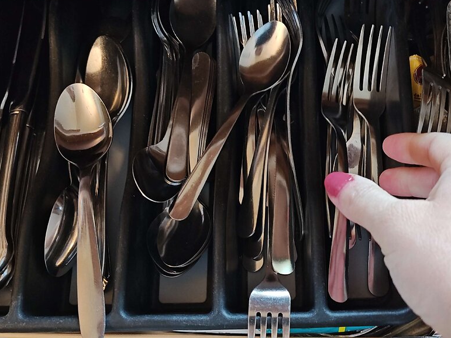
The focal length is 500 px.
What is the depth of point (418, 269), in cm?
21.3
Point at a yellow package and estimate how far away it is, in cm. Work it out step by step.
Pixel: (416, 78)
Opposite edges: (416, 55), (416, 106)
Size in the image = 106 - 55 = 51 px
Actual size: about 3.6 cm
Depth = focal length * actual size / size in the image = 500 * 3.6 / 51 = 35.3 cm
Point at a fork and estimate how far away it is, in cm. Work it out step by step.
Pixel: (370, 117)
Opposite edges: (372, 26), (377, 295)
Size in the image = sqrt((377 - 372)^2 + (295 - 26)^2) = 269 px
Actual size: about 16.9 cm
Depth = focal length * actual size / size in the image = 500 * 16.9 / 269 = 31.4 cm
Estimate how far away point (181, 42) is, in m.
0.338
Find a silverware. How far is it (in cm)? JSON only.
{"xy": [7, 158], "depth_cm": 32.8}
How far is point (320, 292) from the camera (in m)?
0.289
